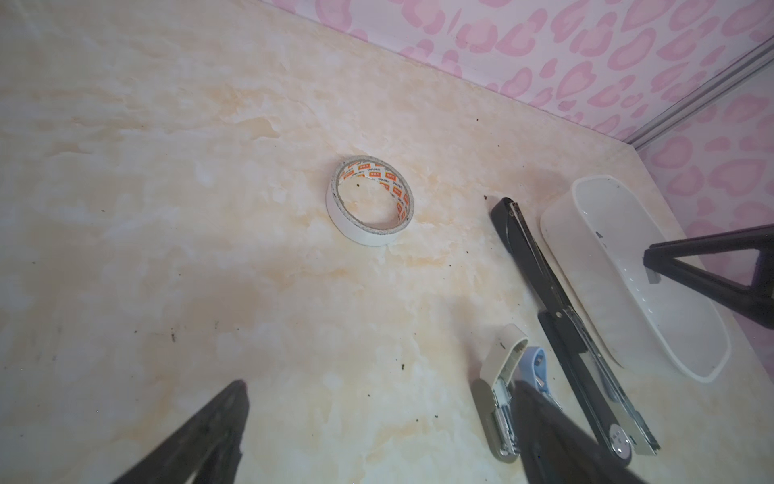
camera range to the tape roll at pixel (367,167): 0.30 m
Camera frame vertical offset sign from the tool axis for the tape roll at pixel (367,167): Up
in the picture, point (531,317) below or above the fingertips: Above
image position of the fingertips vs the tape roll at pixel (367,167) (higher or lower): Lower
